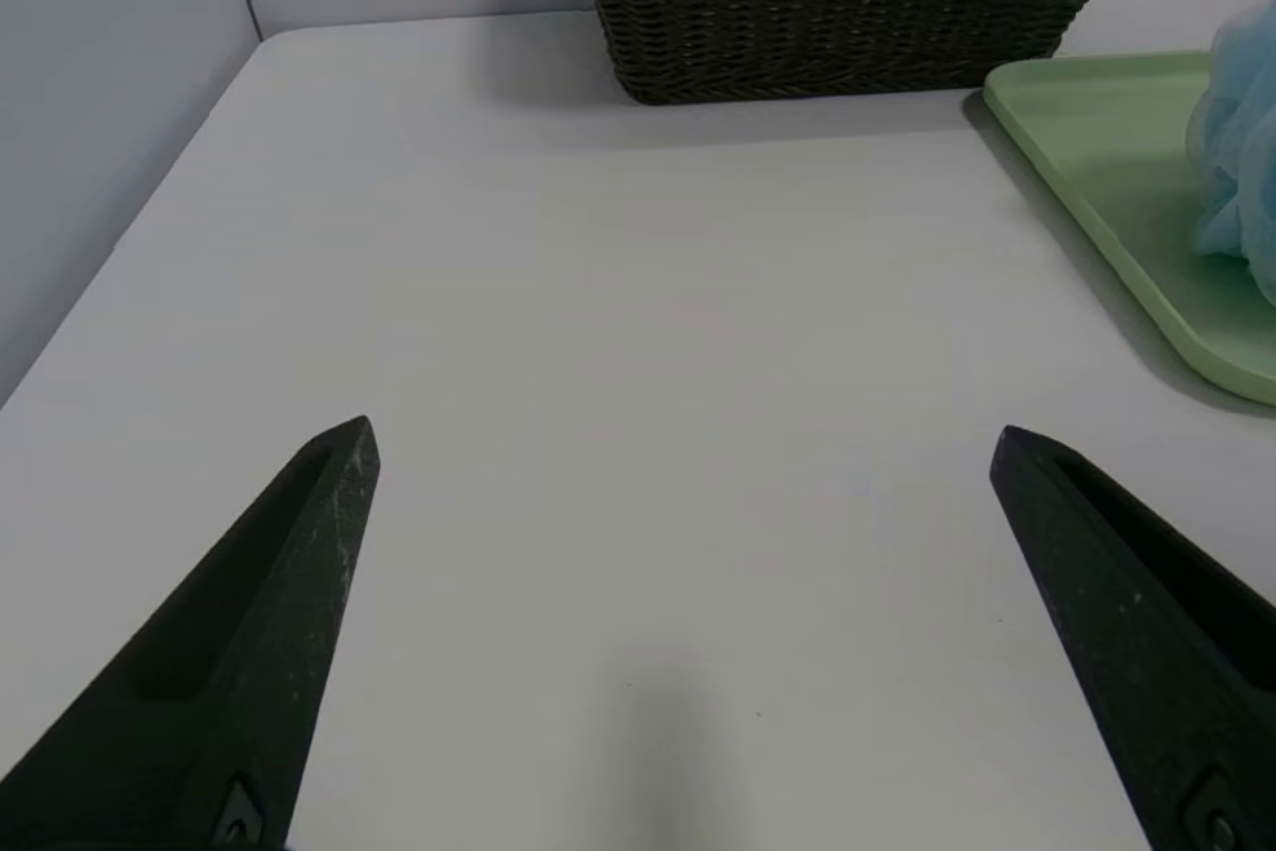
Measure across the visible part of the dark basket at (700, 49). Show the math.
Physical size ≈ 23.4 cm
Edge pixels: (610, 51), (1051, 51)
Size in pixels = 1051 − 610 = 441 px
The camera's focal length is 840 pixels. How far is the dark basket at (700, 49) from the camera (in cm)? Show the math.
Distance = focal length × physical size ÷ size in pixels = 840 × 23.4 ÷ 441 = 44.6 cm
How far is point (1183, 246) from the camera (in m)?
0.336
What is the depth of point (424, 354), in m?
0.314
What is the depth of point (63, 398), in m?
0.307
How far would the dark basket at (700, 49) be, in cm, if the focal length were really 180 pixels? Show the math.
Distance = focal length × physical size ÷ size in pixels = 180 × 23.4 ÷ 441 = 9.6 cm
